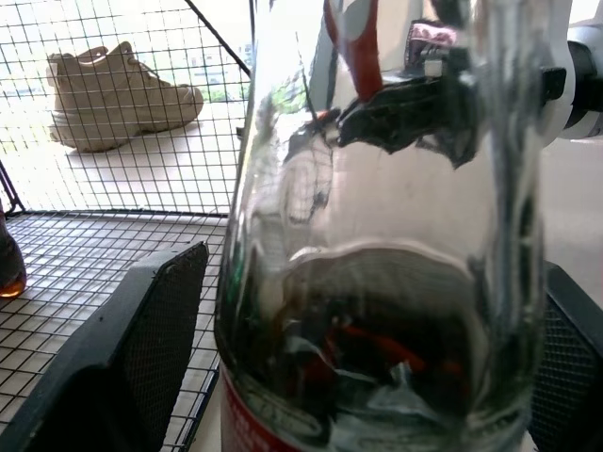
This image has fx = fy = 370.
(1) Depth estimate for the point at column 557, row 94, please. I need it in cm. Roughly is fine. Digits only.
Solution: 18
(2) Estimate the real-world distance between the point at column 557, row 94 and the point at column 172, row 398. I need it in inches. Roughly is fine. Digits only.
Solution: 8
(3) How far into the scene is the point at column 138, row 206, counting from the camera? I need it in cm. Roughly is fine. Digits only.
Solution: 34
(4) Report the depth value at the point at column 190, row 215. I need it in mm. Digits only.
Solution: 320
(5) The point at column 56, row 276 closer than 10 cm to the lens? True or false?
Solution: false
